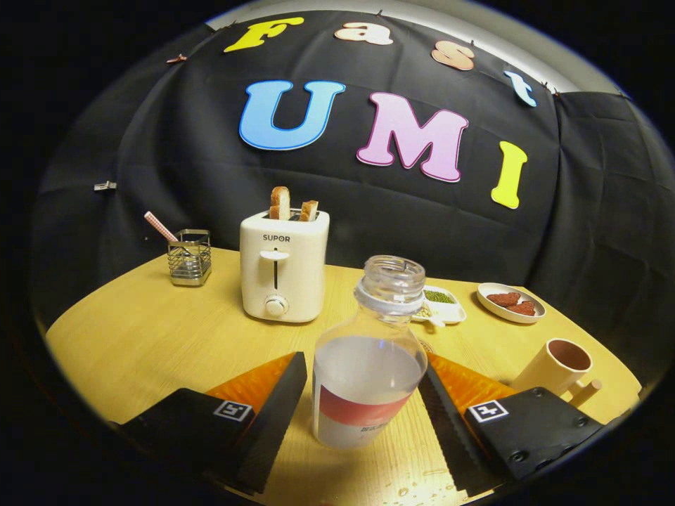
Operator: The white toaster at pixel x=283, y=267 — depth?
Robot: 283 millimeters.
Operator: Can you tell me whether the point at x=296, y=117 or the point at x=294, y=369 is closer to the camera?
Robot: The point at x=294, y=369.
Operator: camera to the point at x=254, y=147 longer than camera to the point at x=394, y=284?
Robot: Yes.
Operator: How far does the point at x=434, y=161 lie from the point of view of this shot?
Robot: 614 millimeters.
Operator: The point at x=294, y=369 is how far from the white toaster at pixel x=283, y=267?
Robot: 179 millimeters.
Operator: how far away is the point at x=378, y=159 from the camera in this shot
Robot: 605 millimeters.
